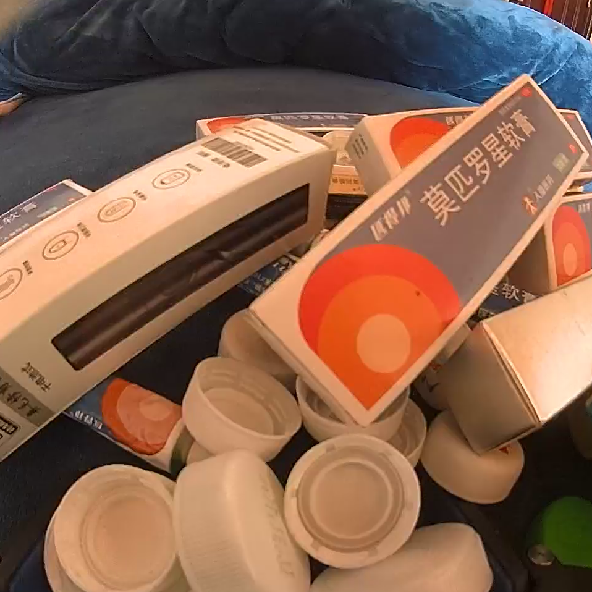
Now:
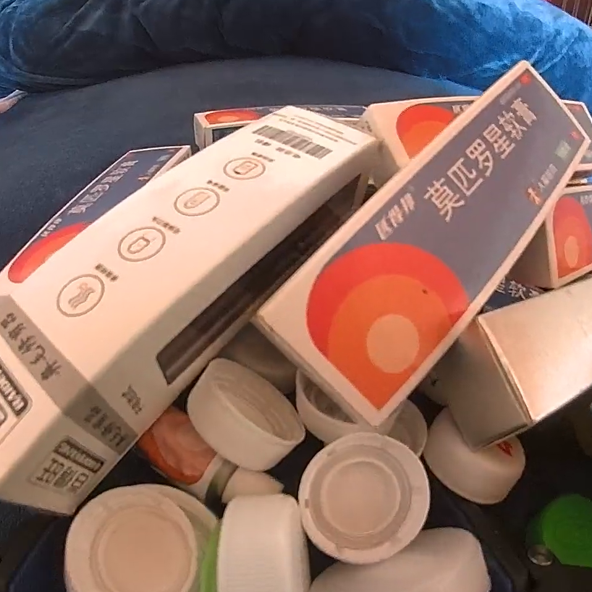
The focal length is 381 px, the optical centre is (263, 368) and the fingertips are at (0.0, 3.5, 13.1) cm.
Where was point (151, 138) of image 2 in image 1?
[153, 143]
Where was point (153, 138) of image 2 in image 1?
[155, 142]
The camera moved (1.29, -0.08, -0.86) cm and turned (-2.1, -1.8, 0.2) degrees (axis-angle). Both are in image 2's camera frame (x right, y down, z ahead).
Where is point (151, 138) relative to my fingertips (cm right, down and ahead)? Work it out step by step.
In image 1: (153, 143)
Lens distortion: too large to triangulate
Estimated depth ≈ 24.8 cm
Right of the camera ≈ -8.7 cm
Down from the camera ≈ -17.9 cm
Offset = (right, down, depth) - fingertips = (-8.7, -17.9, 24.8) - (0.0, 3.5, 13.1) = (-8.7, -21.4, 11.7) cm
Would the fingertips close on that exact spot? no
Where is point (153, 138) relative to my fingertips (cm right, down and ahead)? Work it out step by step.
In image 1: (155, 142)
Lens distortion: too large to triangulate
Estimated depth ≈ 24.9 cm
Right of the camera ≈ -8.6 cm
Down from the camera ≈ -18.0 cm
Offset = (right, down, depth) - fingertips = (-8.6, -18.0, 24.9) - (0.0, 3.5, 13.1) = (-8.6, -21.5, 11.8) cm
Would the fingertips close on that exact spot? no
